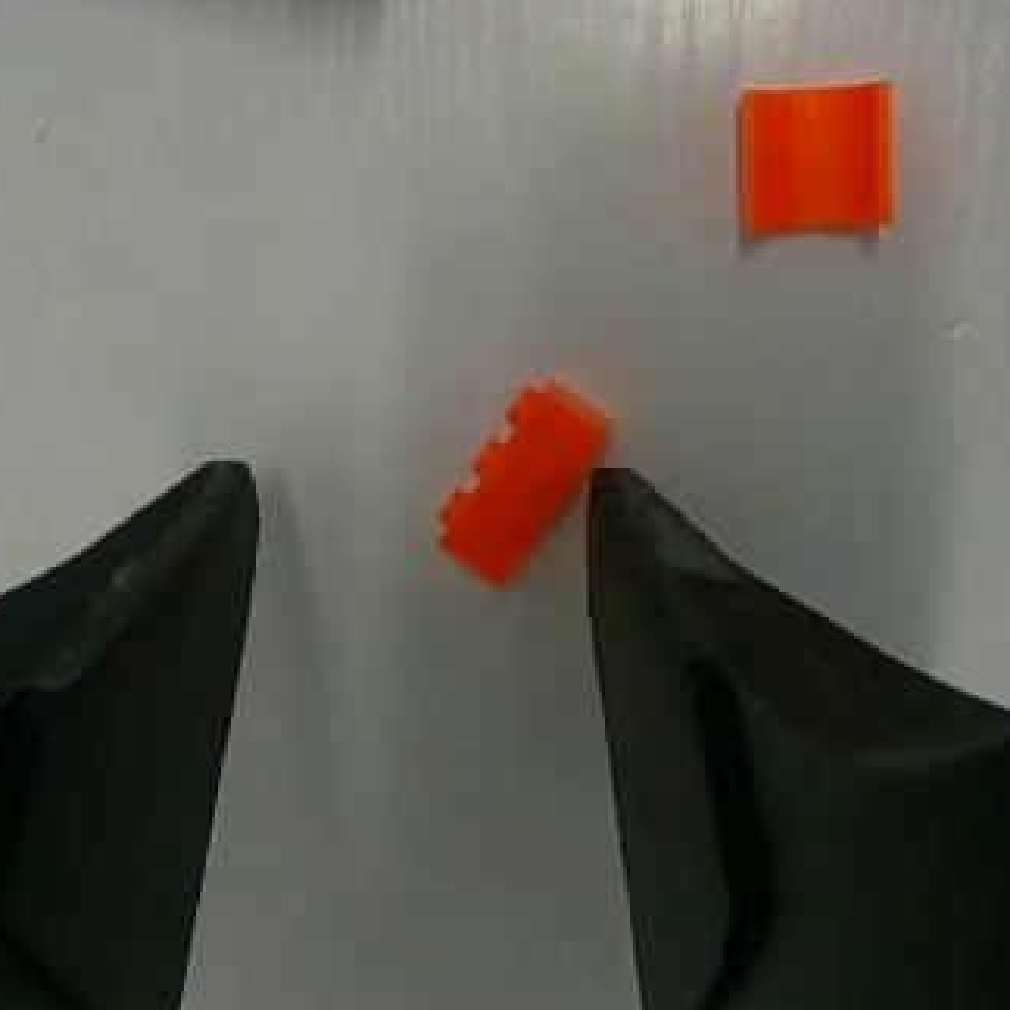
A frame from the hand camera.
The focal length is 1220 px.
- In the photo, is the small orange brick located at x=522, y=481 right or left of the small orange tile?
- Left
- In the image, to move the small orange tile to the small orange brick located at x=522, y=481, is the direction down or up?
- Down
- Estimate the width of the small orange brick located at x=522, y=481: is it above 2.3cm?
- No
